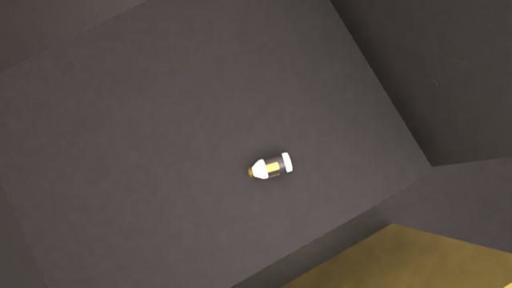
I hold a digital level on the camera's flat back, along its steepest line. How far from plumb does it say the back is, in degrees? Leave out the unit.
82

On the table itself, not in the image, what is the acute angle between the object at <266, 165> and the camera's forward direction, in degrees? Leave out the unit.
74

